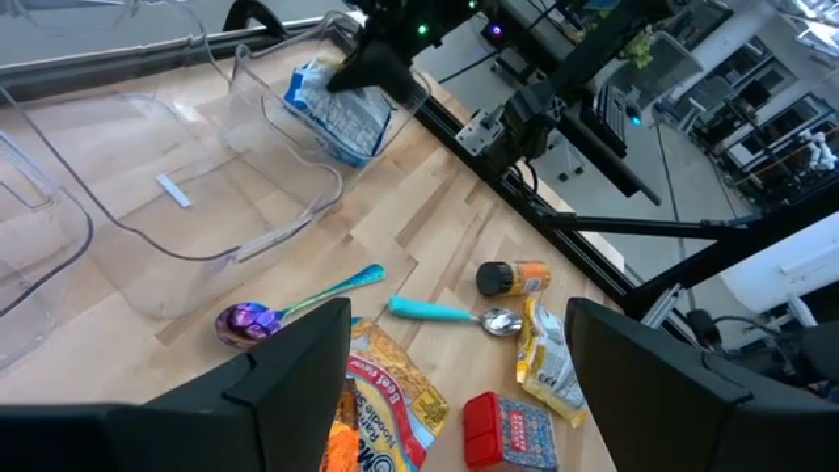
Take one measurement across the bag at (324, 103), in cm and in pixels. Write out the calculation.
Real size ≈ 13.7 cm
Opposite edges: (289, 81), (383, 139)
Size in pixels = √((383 - 289)² + (139 - 81)²) = 110 px
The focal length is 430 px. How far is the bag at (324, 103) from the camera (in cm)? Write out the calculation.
Distance = focal length · real size / size in pixels = 430 · 13.7 / 110 = 53.6 cm
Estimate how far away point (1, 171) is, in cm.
32.0
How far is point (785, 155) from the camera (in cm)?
444.1
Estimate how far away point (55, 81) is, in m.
0.378
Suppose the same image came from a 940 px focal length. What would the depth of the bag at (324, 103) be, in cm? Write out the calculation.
Distance = focal length · real size / size in pixels = 940 · 13.7 / 110 = 117.1 cm
